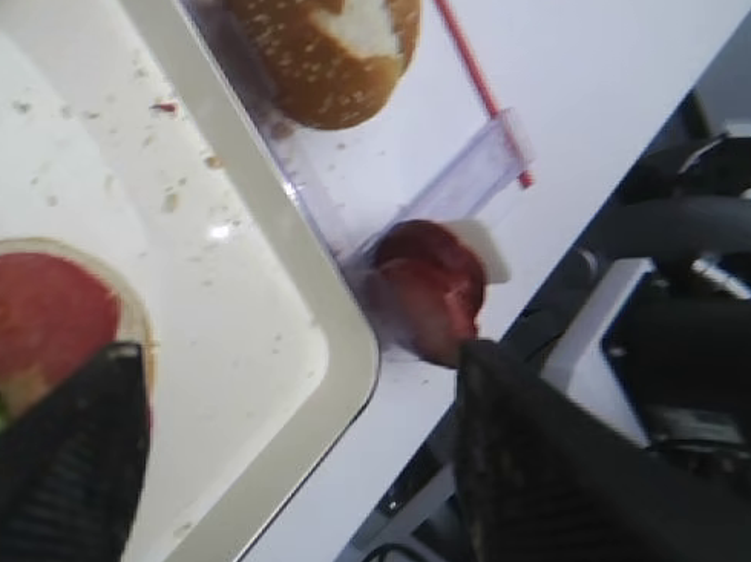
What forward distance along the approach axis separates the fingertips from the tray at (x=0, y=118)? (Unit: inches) About 6.5in, forward only.
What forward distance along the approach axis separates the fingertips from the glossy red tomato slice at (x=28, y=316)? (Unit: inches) About 4.6in, forward only.
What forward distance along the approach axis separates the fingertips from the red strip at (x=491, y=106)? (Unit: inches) About 13.5in, forward only.
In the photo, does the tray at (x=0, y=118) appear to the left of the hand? Yes
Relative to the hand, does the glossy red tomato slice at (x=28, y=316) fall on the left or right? Easy: left.
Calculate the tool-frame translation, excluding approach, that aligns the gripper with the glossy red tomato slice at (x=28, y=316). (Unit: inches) Go 3.5in left and 1.9in down.
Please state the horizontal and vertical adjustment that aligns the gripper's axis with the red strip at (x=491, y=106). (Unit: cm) Move the gripper 11.9cm right and 3.1cm down.
